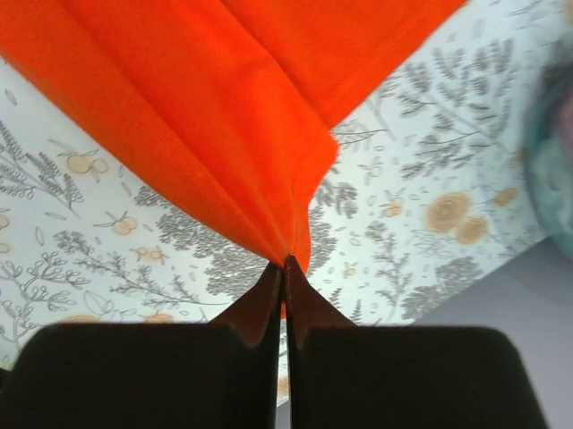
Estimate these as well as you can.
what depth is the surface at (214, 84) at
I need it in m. 0.166 m.
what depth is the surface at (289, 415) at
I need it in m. 0.070 m.
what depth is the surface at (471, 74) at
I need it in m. 0.225 m.
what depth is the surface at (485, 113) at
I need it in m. 0.244 m.
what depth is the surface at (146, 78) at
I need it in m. 0.156 m.
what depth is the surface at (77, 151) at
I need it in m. 0.193 m.
